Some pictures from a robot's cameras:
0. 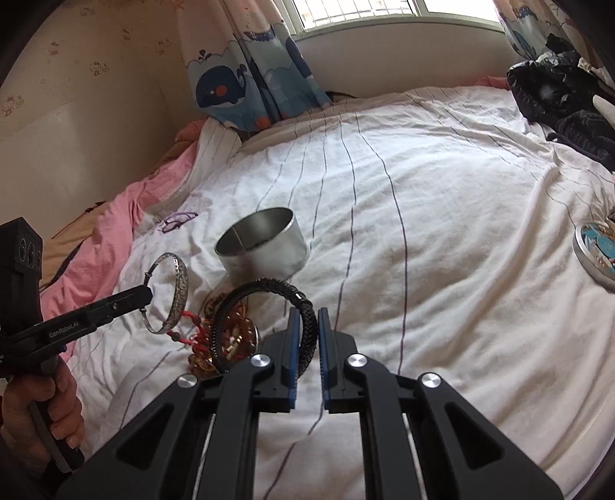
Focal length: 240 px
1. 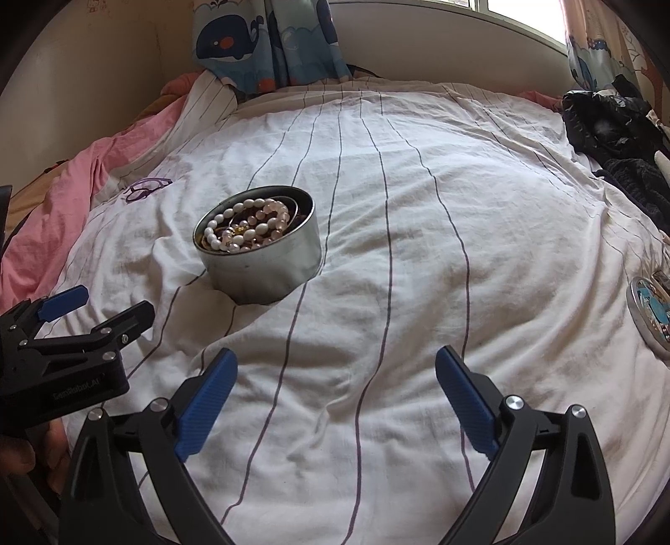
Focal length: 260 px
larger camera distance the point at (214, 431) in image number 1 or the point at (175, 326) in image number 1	the point at (175, 326) in image number 1
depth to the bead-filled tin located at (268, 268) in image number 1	16.4 centimetres
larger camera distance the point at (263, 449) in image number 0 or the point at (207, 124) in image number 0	the point at (207, 124) in image number 0
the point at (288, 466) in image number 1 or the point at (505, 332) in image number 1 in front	the point at (288, 466) in image number 1
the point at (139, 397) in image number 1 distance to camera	12.2 centimetres
